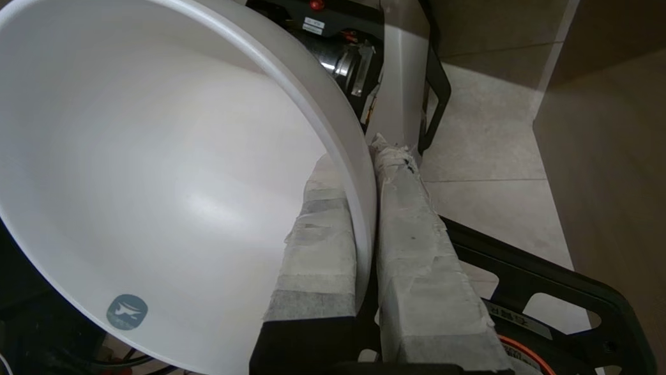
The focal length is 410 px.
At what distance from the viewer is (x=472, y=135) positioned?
0.993 meters

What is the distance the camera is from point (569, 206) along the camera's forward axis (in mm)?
581

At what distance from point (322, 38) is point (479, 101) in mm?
401

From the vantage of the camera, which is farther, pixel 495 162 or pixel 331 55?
pixel 495 162

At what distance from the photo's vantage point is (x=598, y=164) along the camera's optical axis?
50.9 centimetres

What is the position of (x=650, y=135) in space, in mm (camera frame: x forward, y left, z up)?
(400, -310, 51)

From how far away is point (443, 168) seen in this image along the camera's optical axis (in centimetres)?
108.4

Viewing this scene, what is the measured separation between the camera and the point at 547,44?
2.696 feet

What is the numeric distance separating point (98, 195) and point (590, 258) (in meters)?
0.503

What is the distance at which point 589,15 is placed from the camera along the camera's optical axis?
2.196 feet

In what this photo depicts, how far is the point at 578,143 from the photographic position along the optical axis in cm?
59.1

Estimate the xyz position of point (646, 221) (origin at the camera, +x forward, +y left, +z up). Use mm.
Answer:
(378, -288, -31)

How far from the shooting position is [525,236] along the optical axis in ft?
3.756

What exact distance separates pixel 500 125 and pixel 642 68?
0.519 meters

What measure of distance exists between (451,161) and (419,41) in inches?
16.57

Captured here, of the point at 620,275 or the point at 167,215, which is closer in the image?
the point at 167,215

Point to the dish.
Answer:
(141, 159)

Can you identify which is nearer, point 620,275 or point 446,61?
point 620,275
